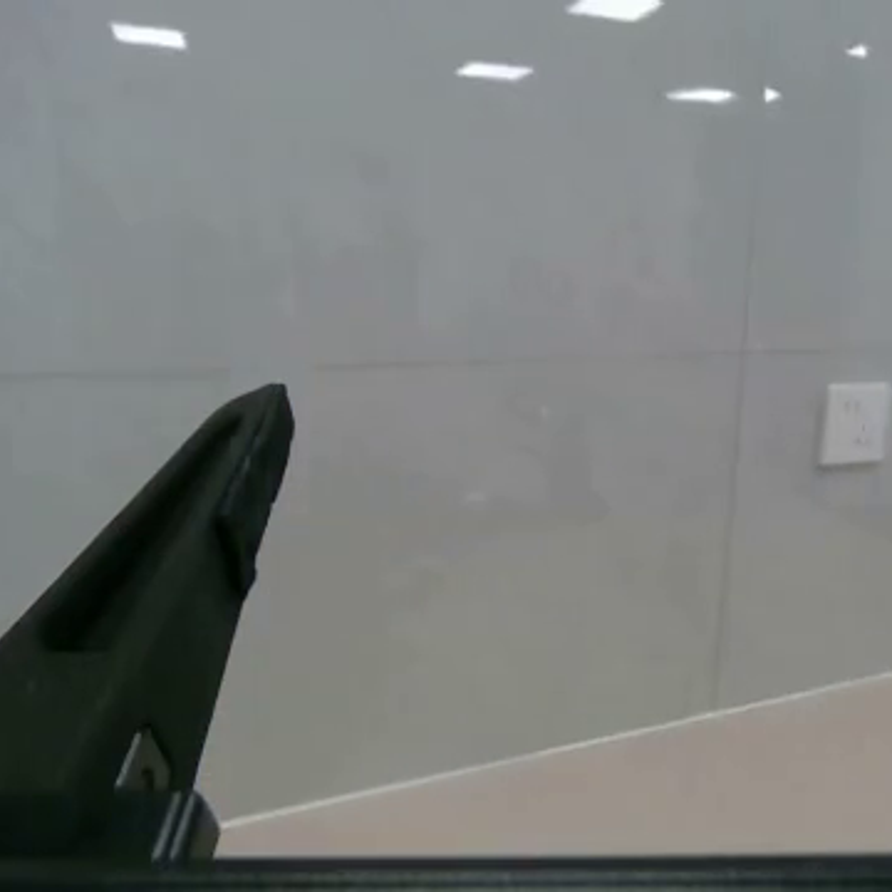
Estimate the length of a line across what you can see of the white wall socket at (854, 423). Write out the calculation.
True span ≈ 9.5 cm
Endpoints: (854, 382), (854, 464)
Apparent span = 464 − 382 = 82 px
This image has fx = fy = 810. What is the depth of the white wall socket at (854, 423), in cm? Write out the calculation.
Depth = focal length × true span / apparent span = 810 × 9.5 / 82 = 93.8 cm
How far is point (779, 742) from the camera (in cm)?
88.9
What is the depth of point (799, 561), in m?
0.92
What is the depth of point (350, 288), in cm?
65.7
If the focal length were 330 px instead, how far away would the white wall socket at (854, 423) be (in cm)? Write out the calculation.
Depth = focal length × true span / apparent span = 330 × 9.5 / 82 = 38.2 cm
